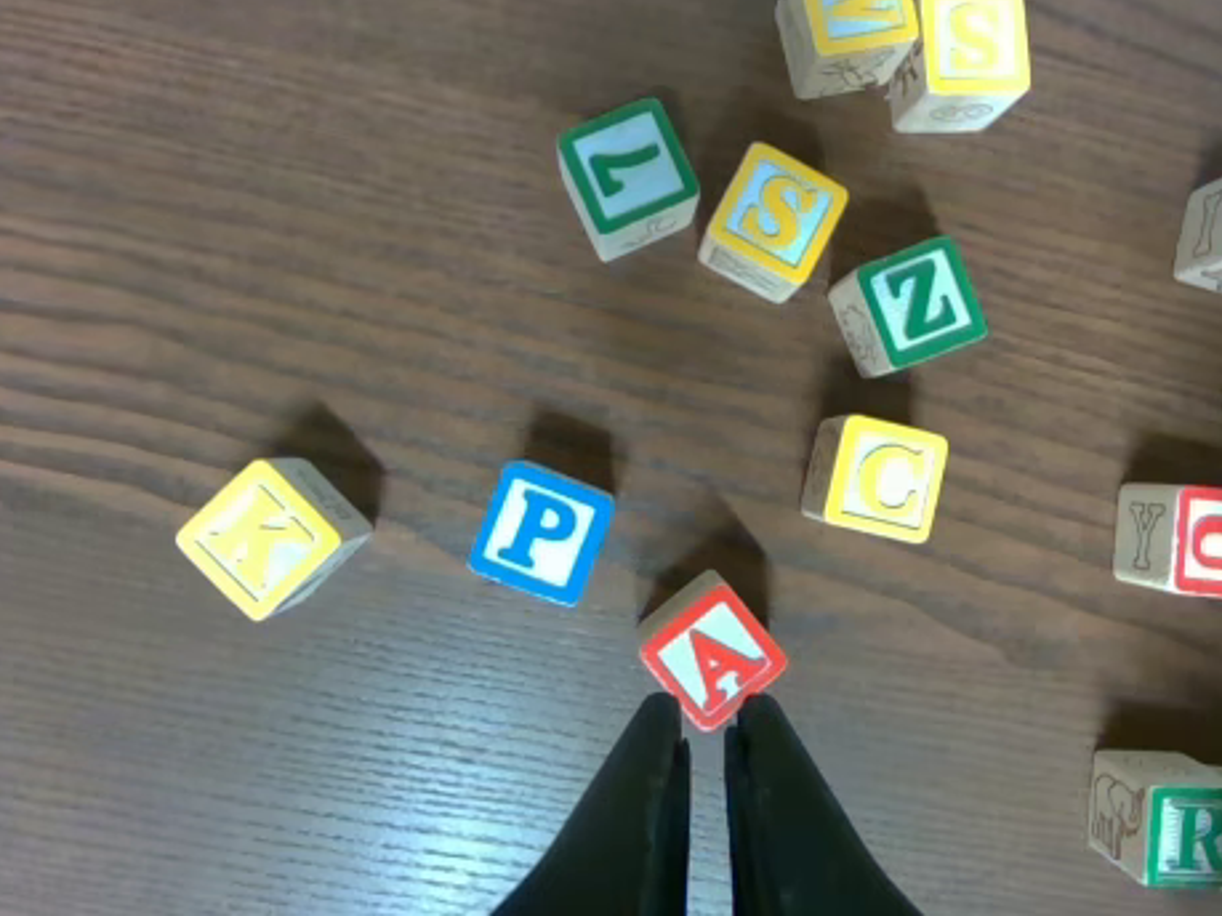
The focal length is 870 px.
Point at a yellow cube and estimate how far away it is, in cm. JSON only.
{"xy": [874, 472], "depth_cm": 23.2}
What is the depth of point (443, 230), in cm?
25.3
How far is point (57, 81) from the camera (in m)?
0.244
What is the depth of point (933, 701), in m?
0.263
